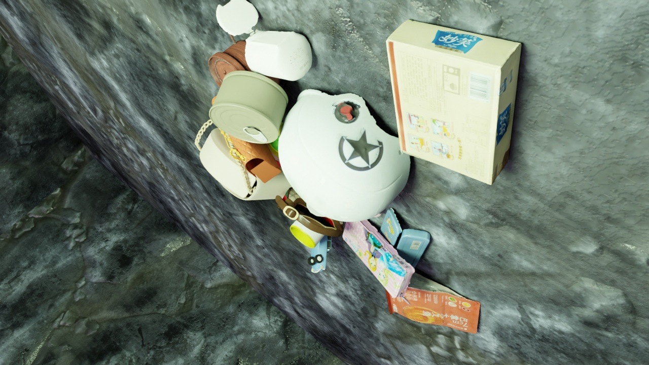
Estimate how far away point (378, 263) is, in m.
1.047
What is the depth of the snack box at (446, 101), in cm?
62.7
